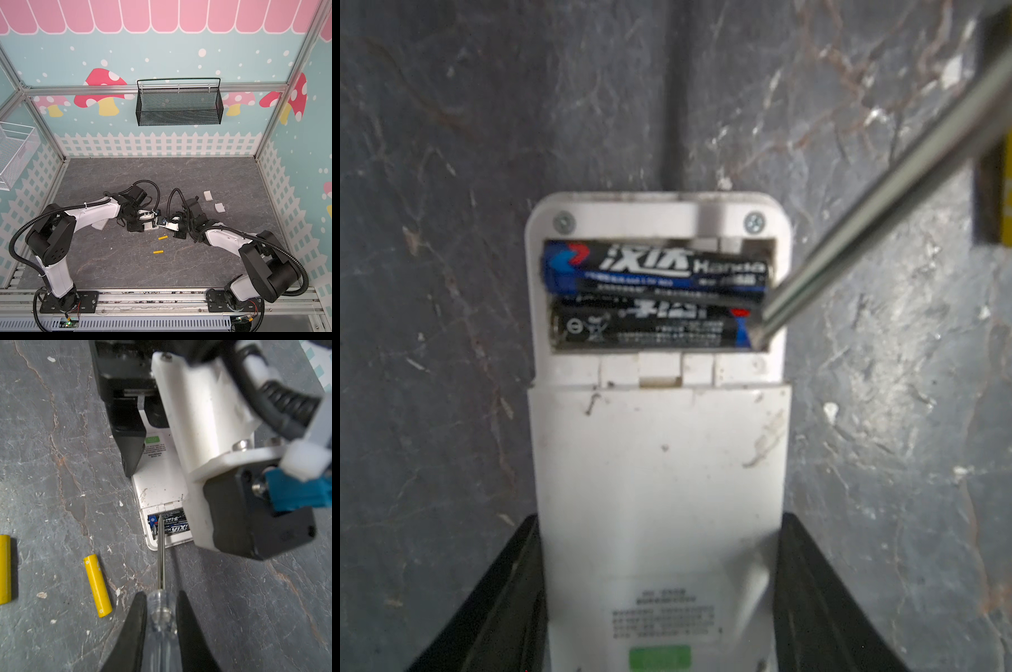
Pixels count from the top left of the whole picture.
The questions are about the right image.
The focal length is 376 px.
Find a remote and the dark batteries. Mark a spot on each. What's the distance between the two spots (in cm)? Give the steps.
Remote: pixel (659, 465), depth: about 7.9 cm
Dark batteries: pixel (645, 329), depth: about 7.6 cm
Difference in the image plane: about 2.7 cm
Depth difference = 7.9 - 7.6 = 0.3 cm
Straight-line distance = sqrt(difference in the image plane^2 + depth difference^2) = sqrt(2.7^2 + 0.3^2) = 2.7 cm
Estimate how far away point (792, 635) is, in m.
0.077
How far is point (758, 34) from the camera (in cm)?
7.8
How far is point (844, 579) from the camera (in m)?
0.103
